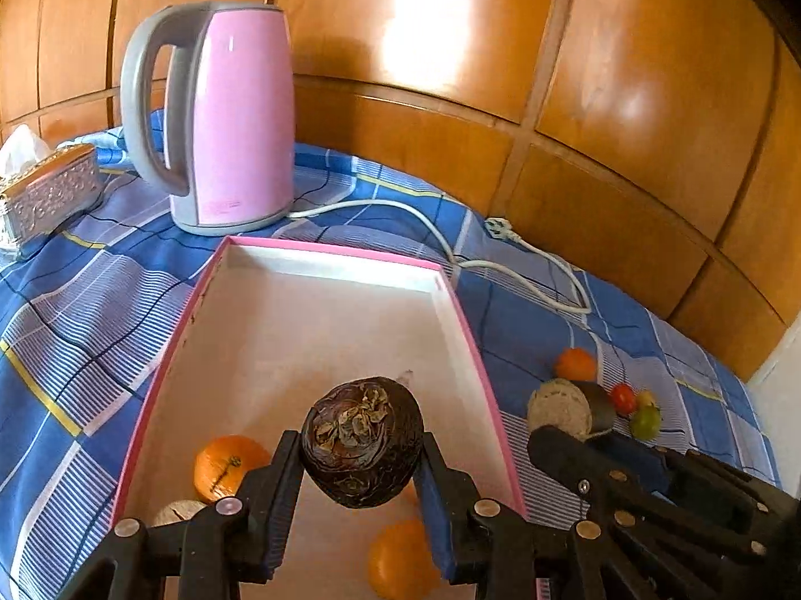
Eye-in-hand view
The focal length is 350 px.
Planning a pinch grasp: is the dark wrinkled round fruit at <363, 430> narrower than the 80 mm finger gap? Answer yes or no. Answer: yes
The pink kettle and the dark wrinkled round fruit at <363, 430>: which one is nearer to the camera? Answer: dark wrinkled round fruit
